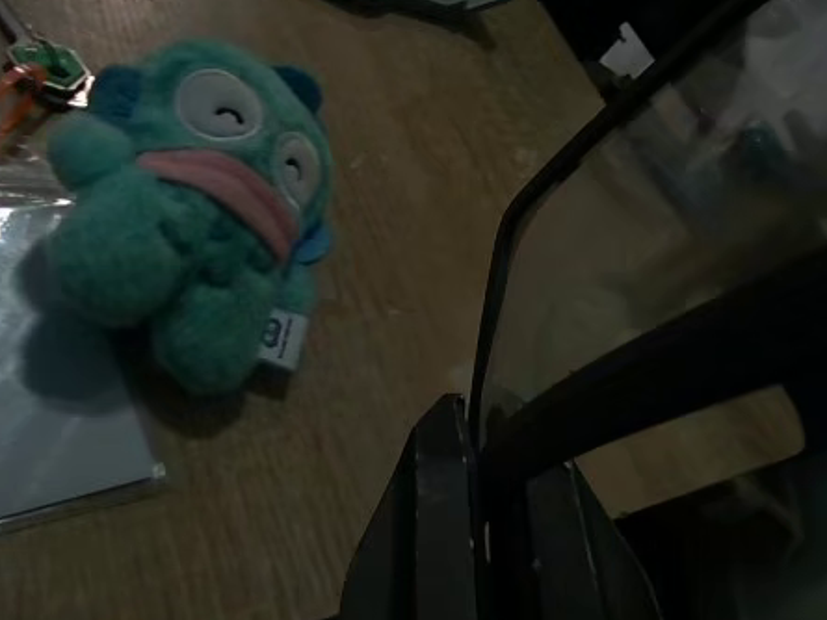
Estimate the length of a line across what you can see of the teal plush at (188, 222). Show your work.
True span ≈ 9.7 cm
Endpoints: (186, 390), (192, 41)
Span in the image = √((192 − 186)² + (390 − 41)²) = 349 px
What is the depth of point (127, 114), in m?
0.198
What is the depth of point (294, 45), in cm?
32.6
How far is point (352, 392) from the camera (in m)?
0.240
